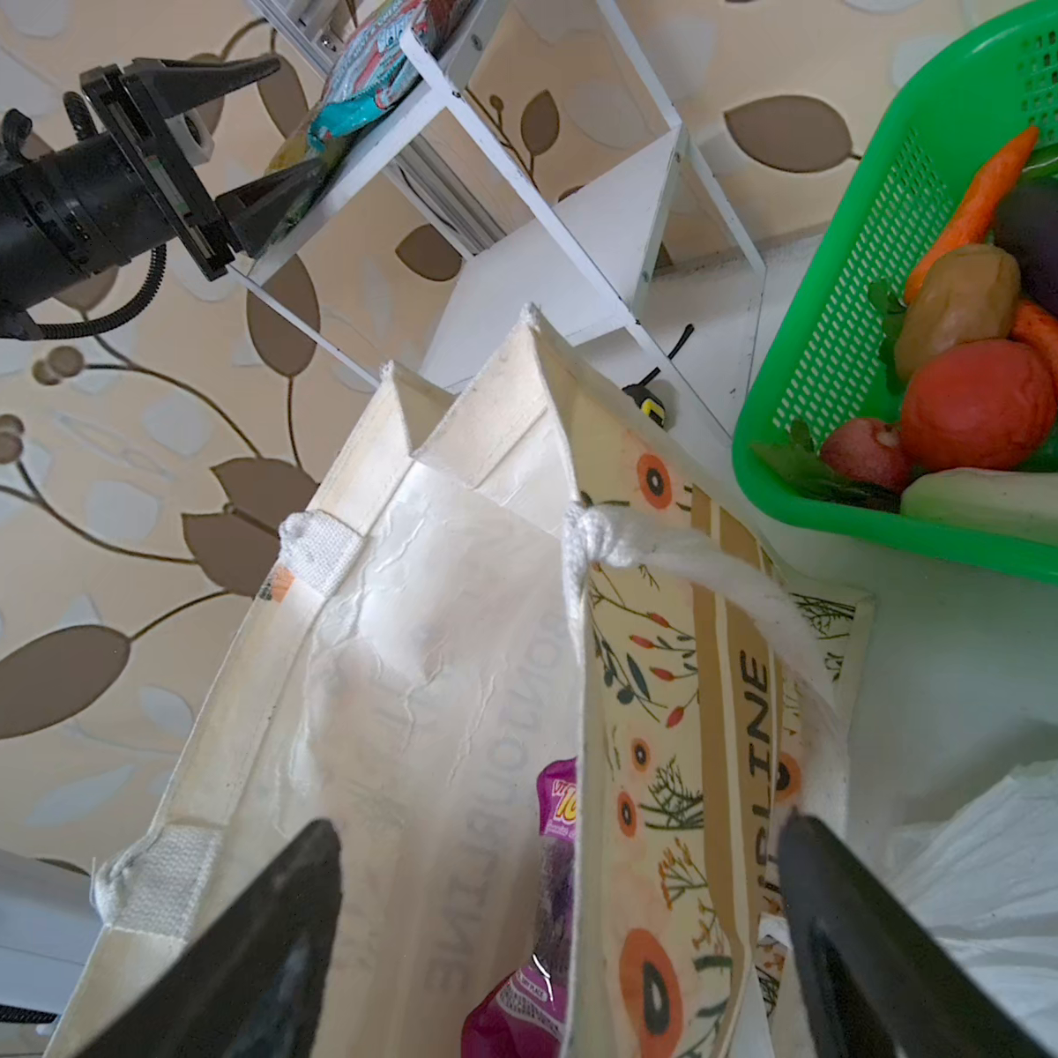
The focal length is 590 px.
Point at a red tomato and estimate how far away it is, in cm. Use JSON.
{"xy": [978, 416], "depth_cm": 32.2}
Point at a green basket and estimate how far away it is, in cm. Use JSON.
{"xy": [1048, 68], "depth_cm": 40.0}
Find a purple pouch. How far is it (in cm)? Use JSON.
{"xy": [514, 1026], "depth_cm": 27.0}
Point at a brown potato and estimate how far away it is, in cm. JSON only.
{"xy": [966, 302], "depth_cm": 36.1}
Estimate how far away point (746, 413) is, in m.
0.386
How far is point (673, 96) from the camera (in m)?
0.551
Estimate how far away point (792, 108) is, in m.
0.515
